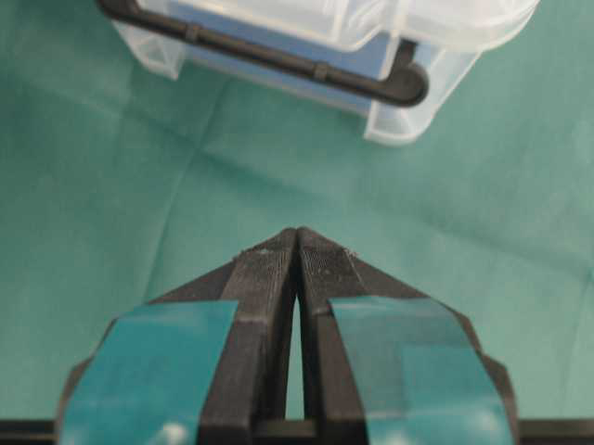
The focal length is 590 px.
From where the picture was taken, the box @ x=408, y=88 is about 26.8 centimetres away.
The camera is separated from the spot at pixel x=564, y=314 by 35.5 centimetres.
The depth of the spot at pixel x=510, y=56 is 38.4 centimetres.
